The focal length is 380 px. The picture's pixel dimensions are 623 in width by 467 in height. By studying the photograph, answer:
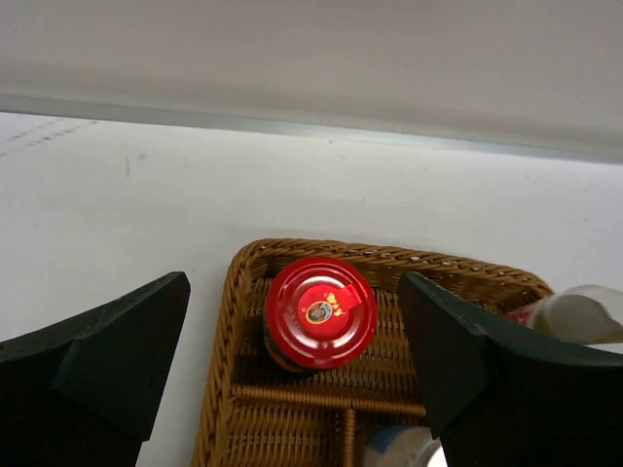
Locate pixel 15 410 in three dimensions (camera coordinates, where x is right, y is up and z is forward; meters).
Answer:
(-0.047, -0.028, 0.061)

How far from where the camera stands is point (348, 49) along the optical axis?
1.293ft

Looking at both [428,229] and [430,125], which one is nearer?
[428,229]

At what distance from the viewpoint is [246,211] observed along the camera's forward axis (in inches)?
15.74

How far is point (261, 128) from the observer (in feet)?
1.479

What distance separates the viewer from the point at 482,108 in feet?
1.536

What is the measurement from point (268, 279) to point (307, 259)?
0.449 feet

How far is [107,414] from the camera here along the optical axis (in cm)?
8.9

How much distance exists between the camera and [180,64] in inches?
16.37

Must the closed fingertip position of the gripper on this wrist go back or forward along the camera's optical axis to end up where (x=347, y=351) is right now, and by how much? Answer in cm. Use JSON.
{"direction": "forward", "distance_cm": 6.6}

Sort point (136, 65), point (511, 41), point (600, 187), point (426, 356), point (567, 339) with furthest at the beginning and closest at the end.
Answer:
point (600, 187) > point (136, 65) > point (511, 41) > point (567, 339) > point (426, 356)

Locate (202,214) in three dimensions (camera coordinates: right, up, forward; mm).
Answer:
(-105, 25, 392)

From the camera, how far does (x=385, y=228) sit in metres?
0.414

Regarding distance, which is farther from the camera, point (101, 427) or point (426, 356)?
point (426, 356)

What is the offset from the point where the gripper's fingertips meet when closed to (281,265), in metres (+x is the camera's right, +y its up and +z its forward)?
(-0.015, -0.007, 0.187)

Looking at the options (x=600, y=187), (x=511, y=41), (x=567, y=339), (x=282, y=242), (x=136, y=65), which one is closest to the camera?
(x=567, y=339)

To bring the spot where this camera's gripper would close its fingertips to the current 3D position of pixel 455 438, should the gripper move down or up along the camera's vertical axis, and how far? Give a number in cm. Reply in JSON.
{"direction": "down", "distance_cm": 3.4}

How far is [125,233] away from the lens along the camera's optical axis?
372 millimetres

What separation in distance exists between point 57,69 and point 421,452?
50.5cm

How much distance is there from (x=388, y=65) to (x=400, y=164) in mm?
111

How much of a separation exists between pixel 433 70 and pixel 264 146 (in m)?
0.207

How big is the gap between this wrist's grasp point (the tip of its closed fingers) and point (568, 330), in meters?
0.160

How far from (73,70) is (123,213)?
186mm

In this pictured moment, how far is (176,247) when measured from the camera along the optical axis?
0.373 m

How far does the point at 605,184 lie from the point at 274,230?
0.431 m

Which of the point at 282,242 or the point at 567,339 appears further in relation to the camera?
the point at 282,242

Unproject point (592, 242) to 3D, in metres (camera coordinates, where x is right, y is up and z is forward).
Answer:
(0.339, -0.005, 0.441)
